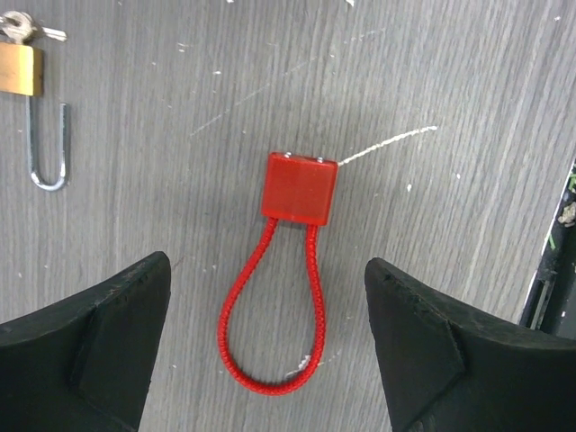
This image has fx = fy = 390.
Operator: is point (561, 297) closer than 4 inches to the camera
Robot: no
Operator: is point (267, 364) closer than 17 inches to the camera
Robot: yes
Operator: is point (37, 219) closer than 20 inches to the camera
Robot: yes
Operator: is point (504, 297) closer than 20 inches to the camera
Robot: yes
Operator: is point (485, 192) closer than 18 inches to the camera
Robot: yes
